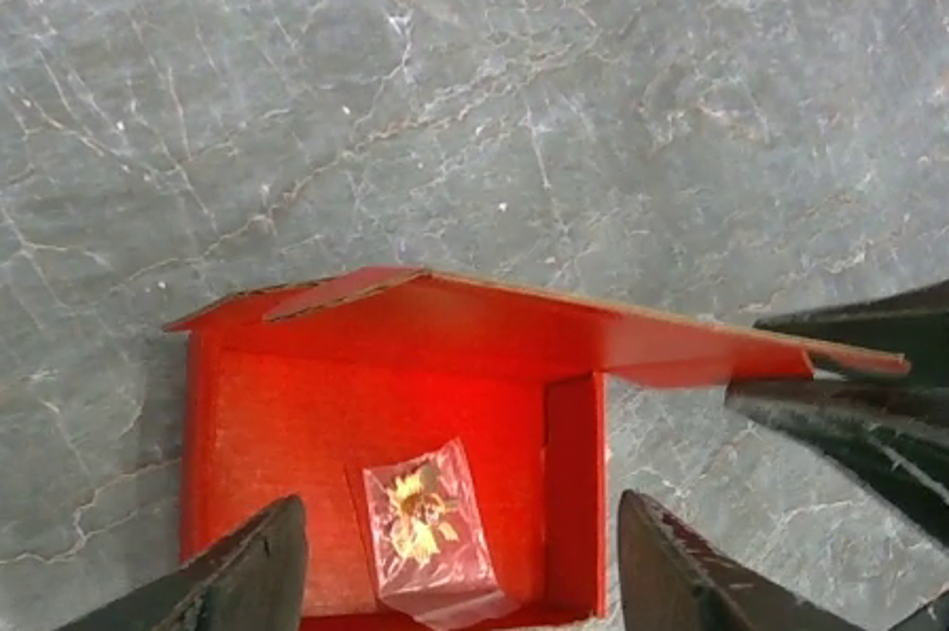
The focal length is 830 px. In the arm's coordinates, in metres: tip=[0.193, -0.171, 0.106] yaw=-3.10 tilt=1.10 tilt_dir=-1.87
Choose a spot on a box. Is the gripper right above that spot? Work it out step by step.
Box: at (323, 380)
Where the gripper would land: (267, 519)
Gap right in the picture: about 0.015 m
Gap up in the picture: about 0.040 m
Picture right, in the arm's axes = (cos(yaw), sin(yaw)) = (cos(-3.10), sin(-3.10)) = (-0.999, -0.042)
Picture up, in the arm's axes = (-sin(yaw), cos(yaw)) = (0.042, -0.999)
Move = gap right * picture right + gap up * picture up = 0.015 * (-0.999, -0.042) + 0.040 * (0.042, -0.999) = (-0.013, -0.041) m
Goal = tip + move = (0.193, -0.171) + (-0.013, -0.041) = (0.180, -0.212) m
Length of the move = sqrt((-0.013)^2 + (-0.041)^2) = 0.043 m
Lined up (within 0.02 m)? 0.043 >= 0.02, so no
